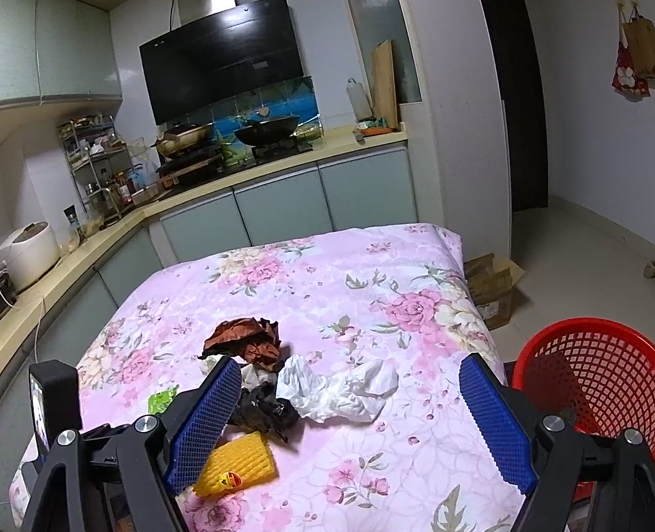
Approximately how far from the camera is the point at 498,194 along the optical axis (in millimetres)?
1074

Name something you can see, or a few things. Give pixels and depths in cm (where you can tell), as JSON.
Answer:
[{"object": "crumpled white paper", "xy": [339, 386], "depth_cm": 26.2}, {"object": "kitchen counter", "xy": [305, 156], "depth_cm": 121.9}, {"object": "cardboard box", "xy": [494, 290], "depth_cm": 107.5}, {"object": "red mesh basket", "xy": [604, 386]}]

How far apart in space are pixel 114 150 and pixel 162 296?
1348 mm

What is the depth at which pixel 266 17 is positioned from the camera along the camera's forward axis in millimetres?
1256

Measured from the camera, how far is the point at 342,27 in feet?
4.636

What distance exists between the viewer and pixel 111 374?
0.393 metres

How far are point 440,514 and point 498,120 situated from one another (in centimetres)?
119.3

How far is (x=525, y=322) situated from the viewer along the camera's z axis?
44.46 inches

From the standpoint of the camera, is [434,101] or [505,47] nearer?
[434,101]

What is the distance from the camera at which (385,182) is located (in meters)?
1.298

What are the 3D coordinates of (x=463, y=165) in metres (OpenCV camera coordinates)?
(0.480, -0.367, 1.016)

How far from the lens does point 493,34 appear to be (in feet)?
4.834

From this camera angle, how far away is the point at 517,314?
46.62 inches

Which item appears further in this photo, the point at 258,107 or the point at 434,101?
the point at 258,107

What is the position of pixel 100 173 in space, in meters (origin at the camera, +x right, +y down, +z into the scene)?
(-1.170, -0.479, 1.252)

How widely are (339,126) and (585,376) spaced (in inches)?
67.32

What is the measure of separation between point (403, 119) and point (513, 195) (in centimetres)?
136.3

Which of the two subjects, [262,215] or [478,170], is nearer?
[478,170]
